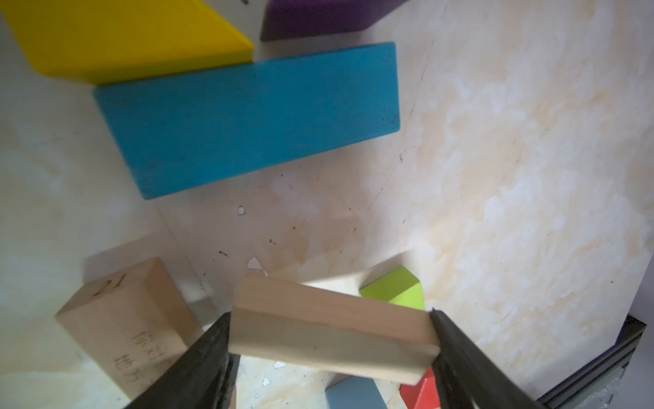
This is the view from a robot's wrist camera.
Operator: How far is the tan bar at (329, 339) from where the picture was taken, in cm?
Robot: About 7.4 centimetres.
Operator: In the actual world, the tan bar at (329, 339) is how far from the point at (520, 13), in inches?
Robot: About 6.5 inches.
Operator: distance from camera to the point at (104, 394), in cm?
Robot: About 9.3 centimetres.
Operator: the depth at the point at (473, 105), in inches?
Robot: About 4.7 inches.
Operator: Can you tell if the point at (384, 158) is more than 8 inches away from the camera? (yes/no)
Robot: No.
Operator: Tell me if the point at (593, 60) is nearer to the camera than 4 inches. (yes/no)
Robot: No.
